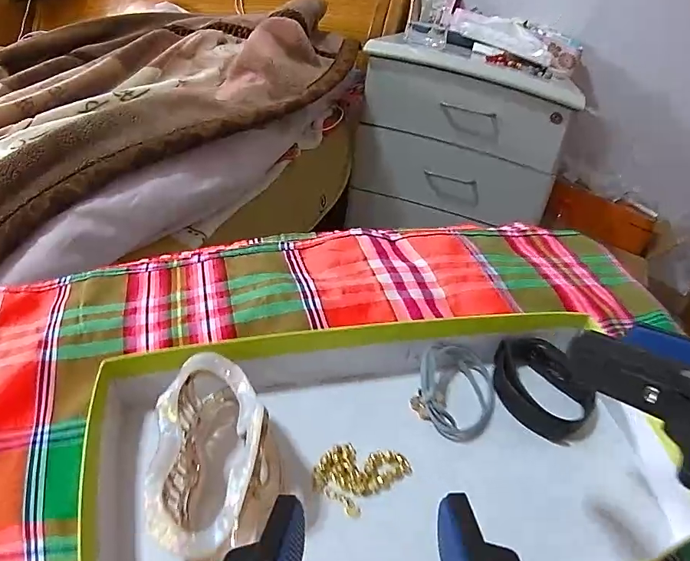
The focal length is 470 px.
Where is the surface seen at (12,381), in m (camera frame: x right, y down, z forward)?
(-0.186, 0.044, 0.212)

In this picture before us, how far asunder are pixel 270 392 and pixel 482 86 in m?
0.732

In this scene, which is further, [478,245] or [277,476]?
[478,245]

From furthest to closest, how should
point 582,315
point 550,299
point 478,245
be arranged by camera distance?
point 478,245, point 550,299, point 582,315

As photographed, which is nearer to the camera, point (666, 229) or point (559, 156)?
point (559, 156)

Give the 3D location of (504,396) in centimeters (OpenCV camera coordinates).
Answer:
(8.5, 6.0, 23.7)

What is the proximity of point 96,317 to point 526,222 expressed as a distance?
807 millimetres

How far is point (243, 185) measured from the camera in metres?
0.625

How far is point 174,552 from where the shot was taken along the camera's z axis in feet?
0.434

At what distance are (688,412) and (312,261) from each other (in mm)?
256

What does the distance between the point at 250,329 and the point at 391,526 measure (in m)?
0.133

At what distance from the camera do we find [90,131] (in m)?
0.478

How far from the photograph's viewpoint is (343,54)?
836 millimetres

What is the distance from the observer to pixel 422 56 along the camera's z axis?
2.531ft

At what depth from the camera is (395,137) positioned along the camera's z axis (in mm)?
876

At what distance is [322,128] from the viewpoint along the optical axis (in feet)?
2.770

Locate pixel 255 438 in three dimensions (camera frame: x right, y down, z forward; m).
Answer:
(-0.032, 0.055, 0.157)

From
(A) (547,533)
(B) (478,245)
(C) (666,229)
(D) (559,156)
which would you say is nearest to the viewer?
(A) (547,533)

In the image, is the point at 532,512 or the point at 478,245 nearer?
the point at 532,512

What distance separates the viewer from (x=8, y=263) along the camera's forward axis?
0.367 m

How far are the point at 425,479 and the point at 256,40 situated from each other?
80.7cm

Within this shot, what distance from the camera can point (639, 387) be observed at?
0.115 m

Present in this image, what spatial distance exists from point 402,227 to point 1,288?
2.603 ft
